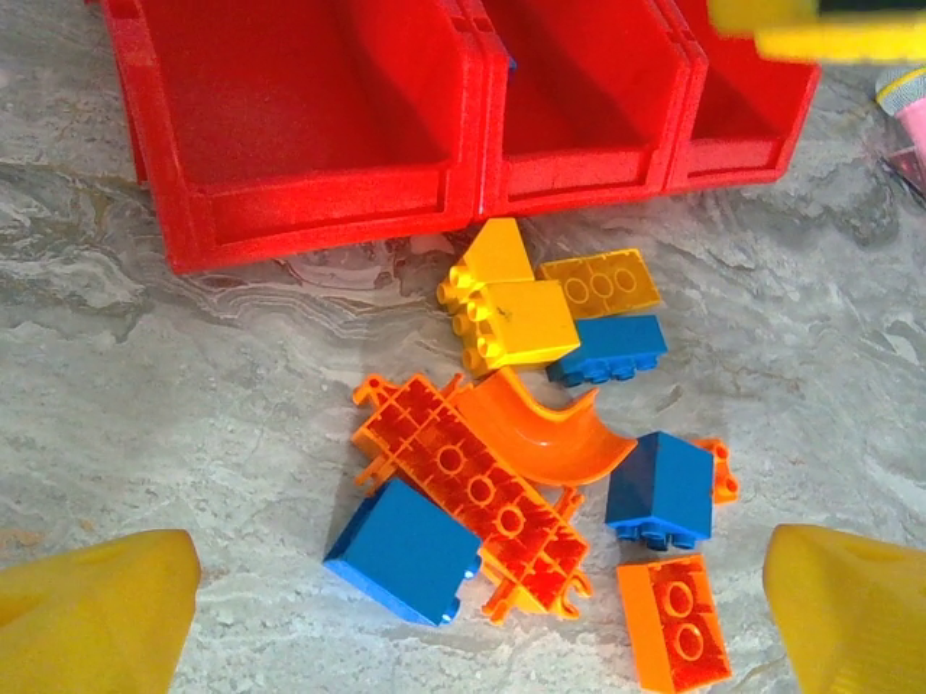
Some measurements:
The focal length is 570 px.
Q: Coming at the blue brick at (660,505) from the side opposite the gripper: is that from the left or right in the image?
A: Right
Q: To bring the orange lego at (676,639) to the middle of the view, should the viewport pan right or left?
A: Right
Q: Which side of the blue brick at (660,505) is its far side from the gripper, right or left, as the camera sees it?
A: Right
